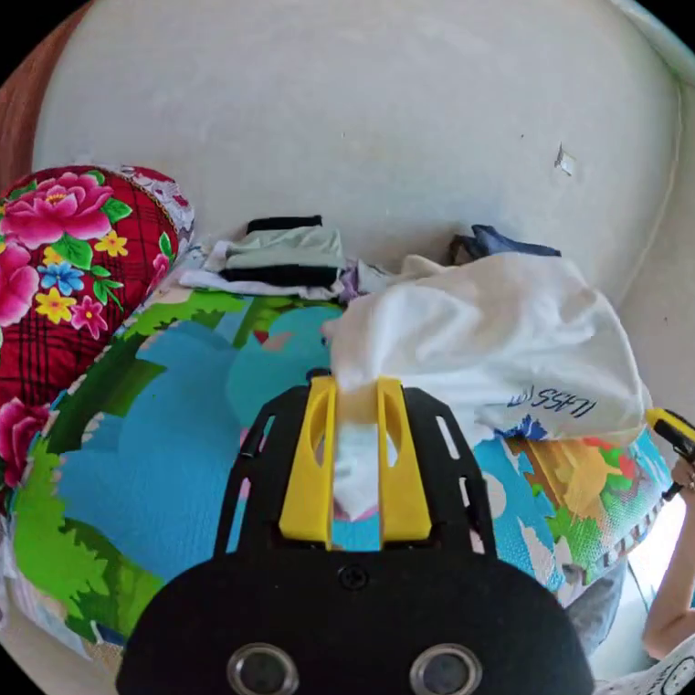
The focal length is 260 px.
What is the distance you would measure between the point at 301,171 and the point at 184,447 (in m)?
0.98

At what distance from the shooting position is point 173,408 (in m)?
0.32

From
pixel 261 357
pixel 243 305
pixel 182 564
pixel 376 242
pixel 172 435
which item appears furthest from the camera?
pixel 376 242

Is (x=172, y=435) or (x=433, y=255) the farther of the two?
(x=433, y=255)

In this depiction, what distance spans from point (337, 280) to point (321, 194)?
0.47m

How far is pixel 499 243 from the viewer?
2.727ft

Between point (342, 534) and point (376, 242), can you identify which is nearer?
point (342, 534)

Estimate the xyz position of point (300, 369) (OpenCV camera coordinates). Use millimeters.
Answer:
(-82, 38, 449)

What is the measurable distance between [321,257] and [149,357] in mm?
534

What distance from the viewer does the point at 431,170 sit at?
895 millimetres

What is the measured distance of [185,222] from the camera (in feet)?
2.57

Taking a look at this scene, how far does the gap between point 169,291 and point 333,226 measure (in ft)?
2.22

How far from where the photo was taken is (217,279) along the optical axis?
0.65 meters

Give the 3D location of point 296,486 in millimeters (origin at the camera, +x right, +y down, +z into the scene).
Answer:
(-16, 41, 69)

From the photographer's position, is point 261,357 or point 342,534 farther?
point 261,357

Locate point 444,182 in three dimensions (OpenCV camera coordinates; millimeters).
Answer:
(396, -710, 927)

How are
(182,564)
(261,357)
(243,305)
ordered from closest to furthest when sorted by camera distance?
(182,564), (261,357), (243,305)

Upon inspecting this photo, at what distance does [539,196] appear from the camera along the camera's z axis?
3.129 feet

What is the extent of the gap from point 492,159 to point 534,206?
1.145 feet

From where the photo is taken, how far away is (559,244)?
43.70 inches

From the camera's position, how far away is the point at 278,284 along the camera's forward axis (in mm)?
684

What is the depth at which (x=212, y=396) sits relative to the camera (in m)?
0.36

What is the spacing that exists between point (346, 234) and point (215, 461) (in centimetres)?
98.4
